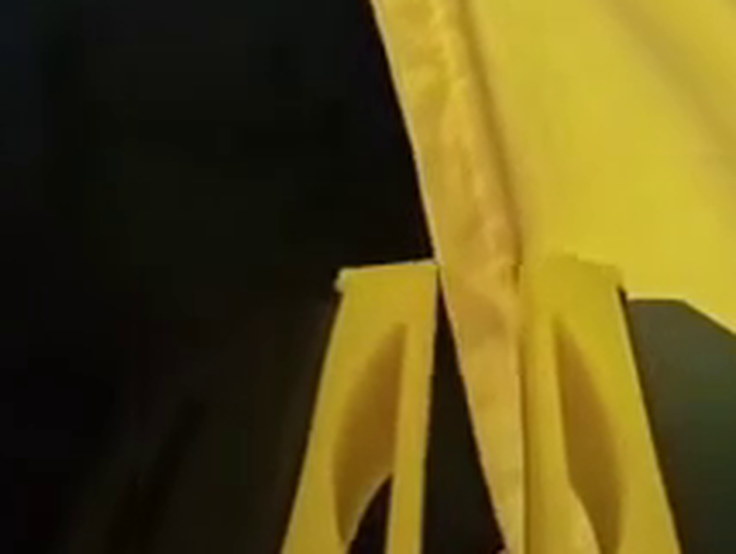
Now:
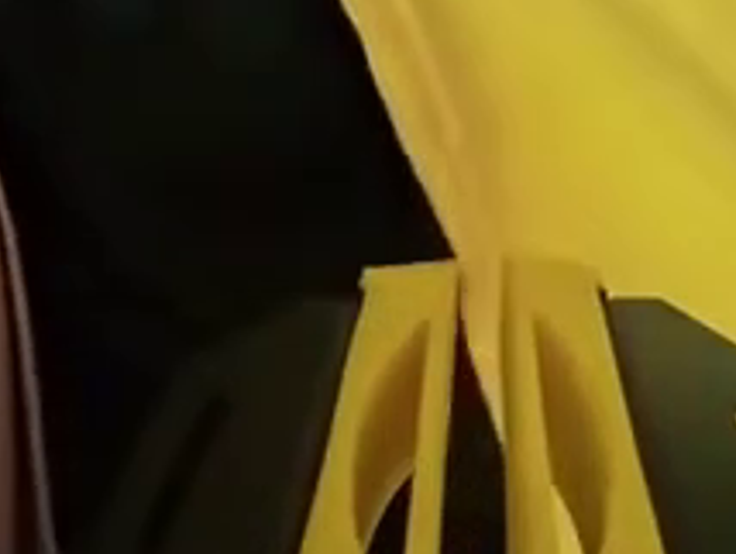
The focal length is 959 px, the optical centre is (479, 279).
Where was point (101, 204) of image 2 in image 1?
out of view
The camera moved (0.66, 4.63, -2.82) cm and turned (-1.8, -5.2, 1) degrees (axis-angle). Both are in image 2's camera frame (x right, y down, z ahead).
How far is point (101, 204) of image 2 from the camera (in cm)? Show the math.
Match in image 1: out of view, so can't triangulate
Estimated depth ~ 23.4 cm
